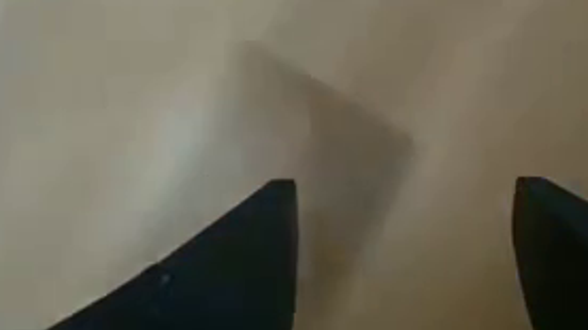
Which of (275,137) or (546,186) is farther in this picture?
(275,137)

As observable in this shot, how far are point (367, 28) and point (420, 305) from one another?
5.5 cm

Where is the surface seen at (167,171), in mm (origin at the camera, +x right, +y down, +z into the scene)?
(-24, 1, 137)

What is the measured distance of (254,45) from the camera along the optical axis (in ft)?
0.460

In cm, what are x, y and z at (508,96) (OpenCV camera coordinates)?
(4.3, -1.4, 13.4)

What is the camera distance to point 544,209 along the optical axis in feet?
0.296

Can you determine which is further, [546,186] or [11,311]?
[11,311]

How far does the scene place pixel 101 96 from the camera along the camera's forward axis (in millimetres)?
141

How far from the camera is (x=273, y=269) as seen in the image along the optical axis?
0.282 feet

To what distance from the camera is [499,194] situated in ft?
0.429

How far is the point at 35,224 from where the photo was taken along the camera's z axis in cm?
13.8

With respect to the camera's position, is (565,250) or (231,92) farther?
(231,92)

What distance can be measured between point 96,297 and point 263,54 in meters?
0.056

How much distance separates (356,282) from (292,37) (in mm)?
50

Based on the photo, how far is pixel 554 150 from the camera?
5.17 inches

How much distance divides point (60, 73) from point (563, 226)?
0.338 ft

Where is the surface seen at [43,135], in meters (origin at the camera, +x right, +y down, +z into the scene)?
(-0.049, -0.006, 0.141)

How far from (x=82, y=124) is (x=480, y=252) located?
8.2 centimetres

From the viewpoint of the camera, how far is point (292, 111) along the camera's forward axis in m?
0.137

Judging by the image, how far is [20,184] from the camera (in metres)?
0.139

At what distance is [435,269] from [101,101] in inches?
2.89
